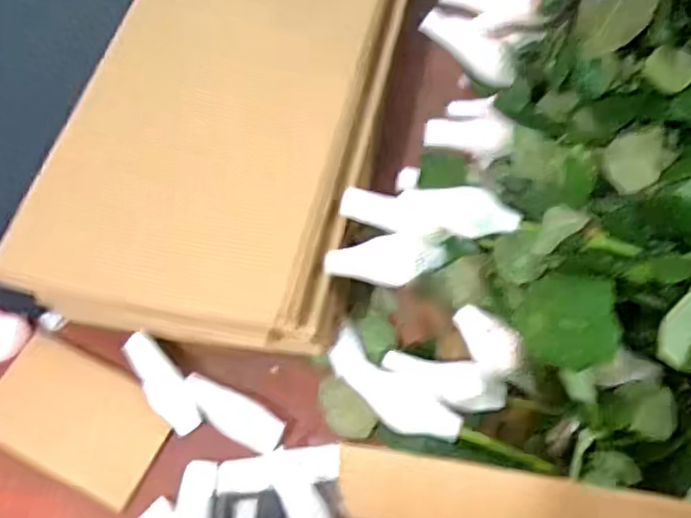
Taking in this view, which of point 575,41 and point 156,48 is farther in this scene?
point 156,48

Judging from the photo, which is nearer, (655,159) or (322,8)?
(655,159)

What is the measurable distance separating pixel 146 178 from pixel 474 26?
0.31 m

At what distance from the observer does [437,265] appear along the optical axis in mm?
432

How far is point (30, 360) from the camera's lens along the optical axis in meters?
0.50

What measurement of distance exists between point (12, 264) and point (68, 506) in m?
0.17

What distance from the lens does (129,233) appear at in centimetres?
55.0

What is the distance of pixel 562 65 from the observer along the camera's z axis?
1.521 ft

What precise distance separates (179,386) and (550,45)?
0.37 metres

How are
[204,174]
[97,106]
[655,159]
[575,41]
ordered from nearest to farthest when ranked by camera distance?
1. [655,159]
2. [575,41]
3. [97,106]
4. [204,174]

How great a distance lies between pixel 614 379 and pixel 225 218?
0.39 meters

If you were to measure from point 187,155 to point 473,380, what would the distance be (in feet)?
1.12

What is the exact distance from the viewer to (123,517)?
0.44m

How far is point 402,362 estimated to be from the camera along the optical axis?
42.6 cm

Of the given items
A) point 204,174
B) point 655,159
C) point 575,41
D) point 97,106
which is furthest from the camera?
point 204,174

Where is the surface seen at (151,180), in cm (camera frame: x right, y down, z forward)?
(-17.1, -6.9, 56.5)

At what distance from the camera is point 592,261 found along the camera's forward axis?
0.41 meters

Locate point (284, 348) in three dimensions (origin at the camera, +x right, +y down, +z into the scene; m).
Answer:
(-0.041, 0.061, 0.432)

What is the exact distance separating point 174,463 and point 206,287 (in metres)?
0.20

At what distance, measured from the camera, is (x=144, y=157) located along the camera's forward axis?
55.7 centimetres

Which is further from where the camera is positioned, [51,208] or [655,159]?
[51,208]

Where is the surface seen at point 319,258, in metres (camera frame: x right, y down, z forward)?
(-0.018, 0.000, 0.435)

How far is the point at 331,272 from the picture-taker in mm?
431
